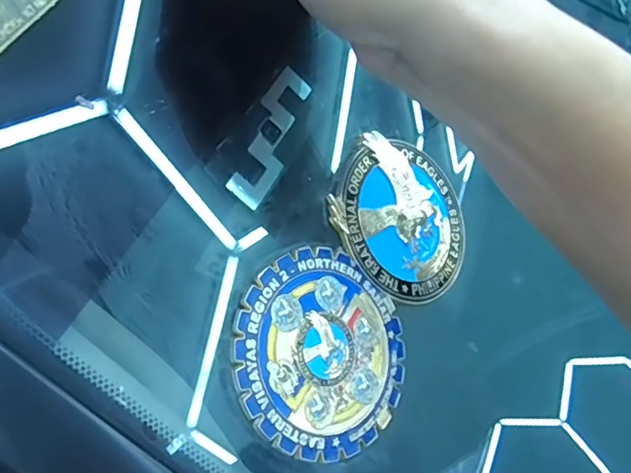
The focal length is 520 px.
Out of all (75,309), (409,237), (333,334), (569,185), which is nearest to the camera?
(75,309)

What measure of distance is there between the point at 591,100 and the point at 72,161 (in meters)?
0.152

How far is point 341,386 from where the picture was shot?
0.624 ft

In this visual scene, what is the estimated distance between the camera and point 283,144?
0.205 meters

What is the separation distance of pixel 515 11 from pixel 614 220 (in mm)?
73

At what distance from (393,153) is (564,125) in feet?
0.273

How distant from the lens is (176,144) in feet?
0.582

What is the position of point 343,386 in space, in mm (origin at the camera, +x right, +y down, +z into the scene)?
(10, 54, 191)

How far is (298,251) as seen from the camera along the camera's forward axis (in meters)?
0.191

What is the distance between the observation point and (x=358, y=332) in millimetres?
200

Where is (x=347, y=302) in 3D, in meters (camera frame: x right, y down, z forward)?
(0.012, 0.025, 0.199)

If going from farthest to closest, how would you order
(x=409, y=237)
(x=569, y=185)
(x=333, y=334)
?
(x=409, y=237) → (x=333, y=334) → (x=569, y=185)

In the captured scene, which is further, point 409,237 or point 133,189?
point 409,237

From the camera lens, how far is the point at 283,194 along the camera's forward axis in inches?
7.82

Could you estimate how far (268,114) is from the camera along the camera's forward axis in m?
0.204

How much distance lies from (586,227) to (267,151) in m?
0.113

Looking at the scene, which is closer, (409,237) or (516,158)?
(516,158)

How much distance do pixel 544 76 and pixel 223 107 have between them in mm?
106

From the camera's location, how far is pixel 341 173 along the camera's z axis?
21.3 centimetres

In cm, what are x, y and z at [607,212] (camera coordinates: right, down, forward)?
(9.0, -0.8, 17.0)

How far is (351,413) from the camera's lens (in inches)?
7.50

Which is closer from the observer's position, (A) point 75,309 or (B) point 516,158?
(A) point 75,309

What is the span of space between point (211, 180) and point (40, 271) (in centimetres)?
6.4
